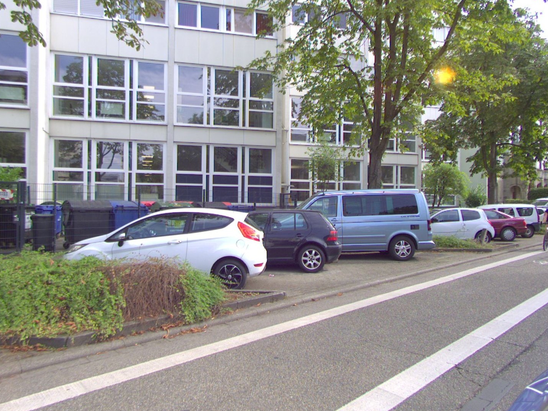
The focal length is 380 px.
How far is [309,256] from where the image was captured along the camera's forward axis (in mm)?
8798

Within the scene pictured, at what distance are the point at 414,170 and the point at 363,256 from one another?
19.7 meters

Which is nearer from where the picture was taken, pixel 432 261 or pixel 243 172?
pixel 432 261

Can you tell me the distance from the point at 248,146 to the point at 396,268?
1137 centimetres

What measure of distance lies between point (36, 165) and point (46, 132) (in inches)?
81.0

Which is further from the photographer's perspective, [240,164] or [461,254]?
[240,164]

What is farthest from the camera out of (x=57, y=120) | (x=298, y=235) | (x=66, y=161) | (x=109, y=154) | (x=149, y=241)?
(x=109, y=154)

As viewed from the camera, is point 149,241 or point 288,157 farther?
point 288,157

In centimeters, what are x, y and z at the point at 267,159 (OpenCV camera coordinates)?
(-40, -246, 2088)

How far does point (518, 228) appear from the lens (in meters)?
17.9

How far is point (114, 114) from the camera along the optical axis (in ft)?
55.6

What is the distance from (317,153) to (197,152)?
24.6 ft

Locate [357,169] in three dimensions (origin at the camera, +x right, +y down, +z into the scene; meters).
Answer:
(5.54, -2.35, 26.31)

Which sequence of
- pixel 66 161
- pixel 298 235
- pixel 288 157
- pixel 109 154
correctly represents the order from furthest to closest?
pixel 288 157, pixel 109 154, pixel 66 161, pixel 298 235

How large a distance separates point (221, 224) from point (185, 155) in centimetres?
1628

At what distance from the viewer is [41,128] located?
1475cm

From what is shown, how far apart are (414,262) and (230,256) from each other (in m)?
5.62

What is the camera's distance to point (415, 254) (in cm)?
1099

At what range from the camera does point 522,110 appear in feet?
68.4

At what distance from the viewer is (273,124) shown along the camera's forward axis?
19.5 metres

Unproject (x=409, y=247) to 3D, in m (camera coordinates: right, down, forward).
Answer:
(3.71, 1.10, 10.94)

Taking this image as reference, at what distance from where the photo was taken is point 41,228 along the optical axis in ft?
32.2

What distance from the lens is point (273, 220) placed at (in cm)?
913
